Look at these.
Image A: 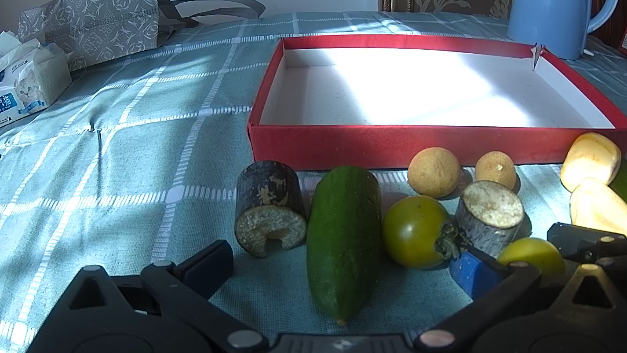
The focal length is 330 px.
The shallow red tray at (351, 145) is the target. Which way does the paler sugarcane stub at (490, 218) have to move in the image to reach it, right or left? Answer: left
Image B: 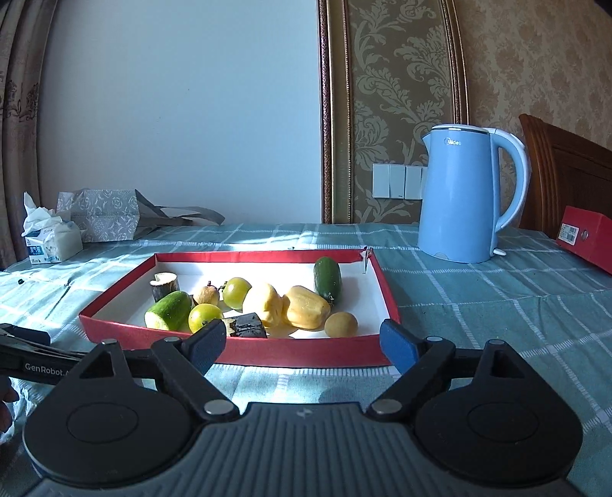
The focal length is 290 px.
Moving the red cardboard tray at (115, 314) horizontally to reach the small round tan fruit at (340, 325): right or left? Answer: right
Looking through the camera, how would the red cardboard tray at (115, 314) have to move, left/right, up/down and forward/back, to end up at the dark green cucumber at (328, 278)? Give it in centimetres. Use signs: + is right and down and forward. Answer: (+24.8, -4.5, +3.4)
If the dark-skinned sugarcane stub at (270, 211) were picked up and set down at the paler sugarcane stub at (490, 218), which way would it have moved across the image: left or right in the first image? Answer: right
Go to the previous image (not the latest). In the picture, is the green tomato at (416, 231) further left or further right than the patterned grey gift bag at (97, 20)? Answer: right
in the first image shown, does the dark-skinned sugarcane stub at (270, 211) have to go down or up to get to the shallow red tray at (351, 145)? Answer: up
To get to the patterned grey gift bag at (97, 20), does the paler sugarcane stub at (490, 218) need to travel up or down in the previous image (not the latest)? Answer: up
